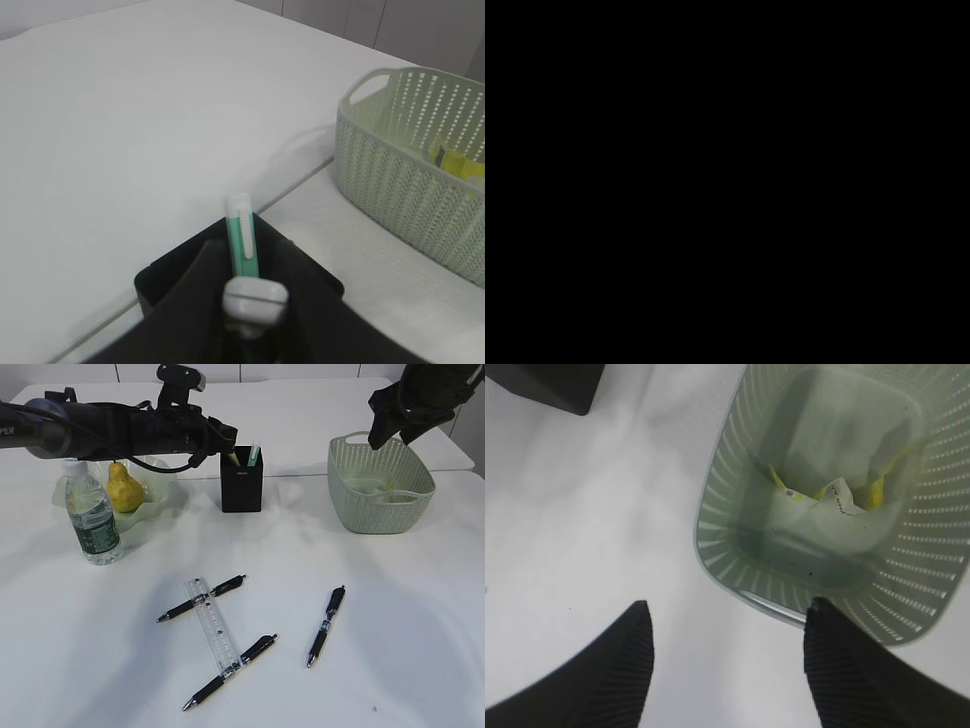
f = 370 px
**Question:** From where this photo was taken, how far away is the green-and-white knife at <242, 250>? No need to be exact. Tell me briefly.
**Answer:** I'd say 8 inches.

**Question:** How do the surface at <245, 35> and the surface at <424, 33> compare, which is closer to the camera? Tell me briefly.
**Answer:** That would be the surface at <245, 35>.

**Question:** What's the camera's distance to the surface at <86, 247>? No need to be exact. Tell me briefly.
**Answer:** Depth: 12 inches.

